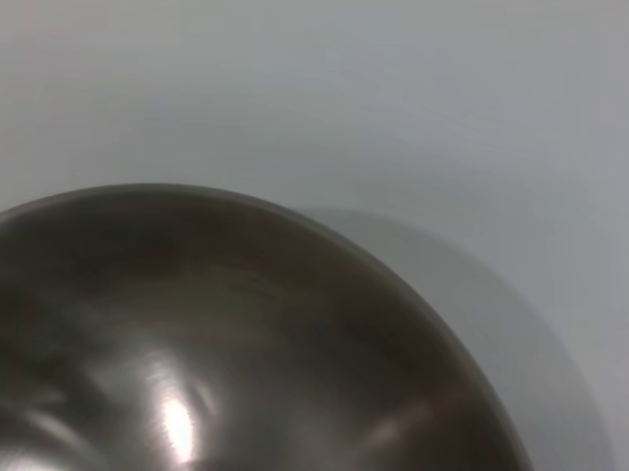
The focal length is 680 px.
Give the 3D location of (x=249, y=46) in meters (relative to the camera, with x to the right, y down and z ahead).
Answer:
(-0.027, -0.080, 0.291)

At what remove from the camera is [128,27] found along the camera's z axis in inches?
12.00

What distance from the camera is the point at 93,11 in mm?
311

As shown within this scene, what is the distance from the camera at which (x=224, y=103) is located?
0.284 meters

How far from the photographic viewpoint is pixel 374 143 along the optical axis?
0.266 metres

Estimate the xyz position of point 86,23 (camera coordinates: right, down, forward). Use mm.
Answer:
(-101, -95, 310)

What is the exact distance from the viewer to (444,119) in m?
0.263

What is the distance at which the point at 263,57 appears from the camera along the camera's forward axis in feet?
0.945

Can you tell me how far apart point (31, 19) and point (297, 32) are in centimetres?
12.5

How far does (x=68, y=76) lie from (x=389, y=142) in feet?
0.474

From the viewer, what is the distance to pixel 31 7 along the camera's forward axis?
31.8cm

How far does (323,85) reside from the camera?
0.914ft

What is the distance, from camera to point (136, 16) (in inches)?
12.03

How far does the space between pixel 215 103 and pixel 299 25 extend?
1.92 inches

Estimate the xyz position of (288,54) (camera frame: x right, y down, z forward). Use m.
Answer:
(-0.011, -0.075, 0.286)
